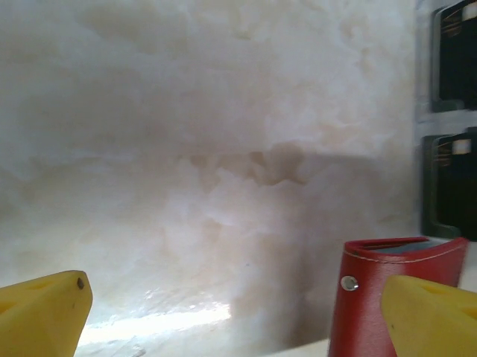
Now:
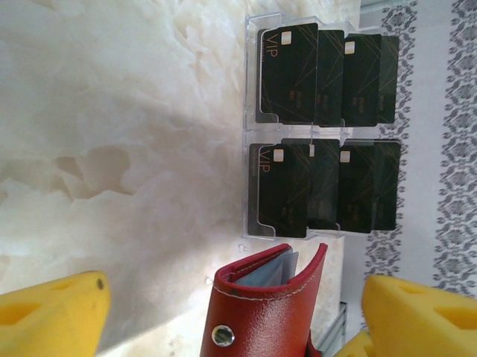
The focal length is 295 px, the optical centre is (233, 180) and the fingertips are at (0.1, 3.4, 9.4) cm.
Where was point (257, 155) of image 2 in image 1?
[432, 148]
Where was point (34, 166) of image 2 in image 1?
[236, 159]
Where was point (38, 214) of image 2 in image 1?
[238, 195]
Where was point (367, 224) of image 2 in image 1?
out of view
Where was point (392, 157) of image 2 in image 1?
out of view
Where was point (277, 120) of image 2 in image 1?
[462, 107]
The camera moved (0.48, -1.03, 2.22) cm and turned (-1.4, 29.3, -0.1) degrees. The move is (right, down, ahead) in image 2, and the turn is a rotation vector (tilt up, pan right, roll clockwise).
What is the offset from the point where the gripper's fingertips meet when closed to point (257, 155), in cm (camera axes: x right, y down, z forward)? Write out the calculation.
Same point in image 1: (432, 148)
Lens distortion: small
Corrected for the turn = (432, 148) rotated by (1.4, -29.3, 0.1) degrees = (258, 147)
Shift in y = 147 - 155 = -8 px, too small to triangulate
Depth by eye ≈ 26.6 cm
Right of the camera = (x - centre x) * depth / focal length = (257 - 233) * 26.6 / 295 = 2.2 cm
Down from the camera = (y - centre y) * depth / focal length = (155 - 180) * 26.6 / 295 = -2.3 cm
From the fingertips = (right, down, depth) - fingertips = (2.2, -2.3, 26.6) - (0.1, 3.4, 9.4) = (2.1, -5.7, 17.2) cm
Between the fingers? no
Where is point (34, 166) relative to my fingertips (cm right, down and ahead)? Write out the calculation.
Same point in image 1: (236, 159)
Lens distortion: small, but there's too little parallax to triangulate reliably
Depth by eye ≈ 12.4 cm
Right of the camera = (x - centre x) * depth / focal length = (34 - 233) * 12.4 / 295 = -8.4 cm
Down from the camera = (y - centre y) * depth / focal length = (166 - 180) * 12.4 / 295 = -0.6 cm
From the fingertips = (right, down, depth) - fingertips = (-8.4, -0.6, 12.4) - (0.1, 3.4, 9.4) = (-8.5, -4.0, 3.0) cm
Between the fingers? no
